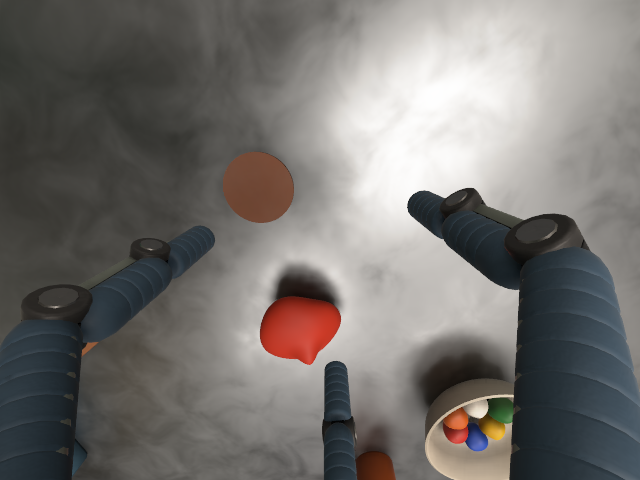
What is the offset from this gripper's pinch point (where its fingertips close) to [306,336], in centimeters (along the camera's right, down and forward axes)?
(-1.2, 7.0, 9.5)

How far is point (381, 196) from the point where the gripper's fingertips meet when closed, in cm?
13.3

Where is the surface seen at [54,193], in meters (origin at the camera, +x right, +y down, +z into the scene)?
(-0.264, -0.046, 0.270)

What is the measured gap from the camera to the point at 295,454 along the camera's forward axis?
1.318ft

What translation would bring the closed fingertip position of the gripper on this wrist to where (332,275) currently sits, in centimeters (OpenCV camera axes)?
(1.4, 1.6, 13.0)

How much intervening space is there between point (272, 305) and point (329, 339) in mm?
73

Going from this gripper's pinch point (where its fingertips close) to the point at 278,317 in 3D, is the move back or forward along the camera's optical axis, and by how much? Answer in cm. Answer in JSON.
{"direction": "forward", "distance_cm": 9.2}

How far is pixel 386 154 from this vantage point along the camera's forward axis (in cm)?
25.1

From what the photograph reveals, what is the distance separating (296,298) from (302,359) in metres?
0.059

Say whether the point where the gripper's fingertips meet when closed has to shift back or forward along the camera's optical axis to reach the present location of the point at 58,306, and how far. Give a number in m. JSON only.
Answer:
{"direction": "back", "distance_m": 0.091}

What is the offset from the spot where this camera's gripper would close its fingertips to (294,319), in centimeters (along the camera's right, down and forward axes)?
(-2.3, 5.2, 9.0)

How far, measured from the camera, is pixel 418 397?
35.6 centimetres

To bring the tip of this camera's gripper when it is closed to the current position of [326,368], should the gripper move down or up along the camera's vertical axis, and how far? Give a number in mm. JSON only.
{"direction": "down", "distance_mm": 64}

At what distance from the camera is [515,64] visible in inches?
8.81

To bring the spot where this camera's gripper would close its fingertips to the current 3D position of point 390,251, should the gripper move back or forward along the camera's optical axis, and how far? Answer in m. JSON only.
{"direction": "forward", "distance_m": 0.119}

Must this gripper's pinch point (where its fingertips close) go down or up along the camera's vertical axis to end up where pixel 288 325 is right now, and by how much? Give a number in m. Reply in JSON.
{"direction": "down", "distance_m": 0.058}

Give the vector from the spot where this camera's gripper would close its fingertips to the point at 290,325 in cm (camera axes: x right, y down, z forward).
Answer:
(-2.7, 5.8, 9.1)

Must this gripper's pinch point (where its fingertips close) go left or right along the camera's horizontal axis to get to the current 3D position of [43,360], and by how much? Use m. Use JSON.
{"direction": "left", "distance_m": 0.063}

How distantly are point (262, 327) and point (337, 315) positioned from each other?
0.253 feet

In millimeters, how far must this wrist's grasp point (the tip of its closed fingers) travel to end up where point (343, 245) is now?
122
